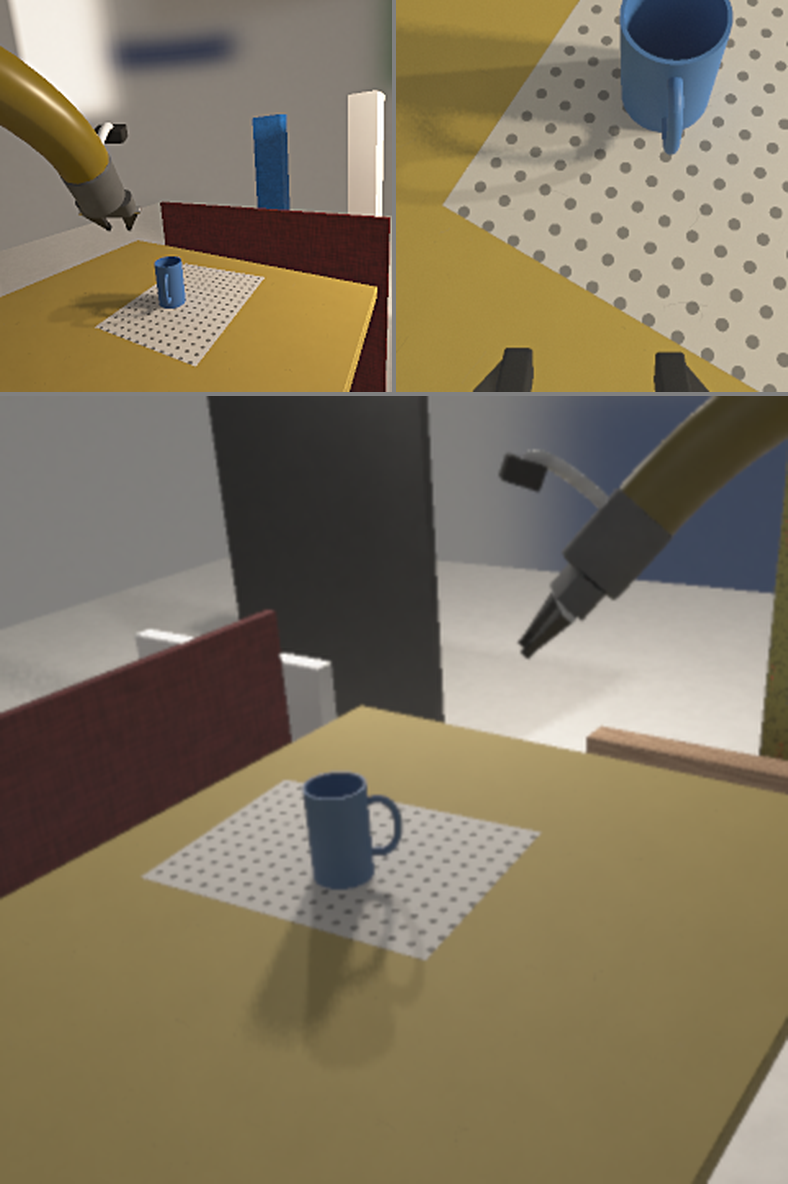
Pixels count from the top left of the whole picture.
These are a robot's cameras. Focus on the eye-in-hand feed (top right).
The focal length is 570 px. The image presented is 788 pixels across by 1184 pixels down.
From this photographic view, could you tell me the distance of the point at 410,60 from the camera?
486mm

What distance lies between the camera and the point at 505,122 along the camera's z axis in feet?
1.52

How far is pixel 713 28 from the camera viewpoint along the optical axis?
393mm

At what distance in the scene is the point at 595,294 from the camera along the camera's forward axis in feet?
1.39

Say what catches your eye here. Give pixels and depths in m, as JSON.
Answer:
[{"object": "mug", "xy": [672, 31], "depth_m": 0.432}]

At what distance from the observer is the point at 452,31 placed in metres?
0.49

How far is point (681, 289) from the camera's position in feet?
1.38
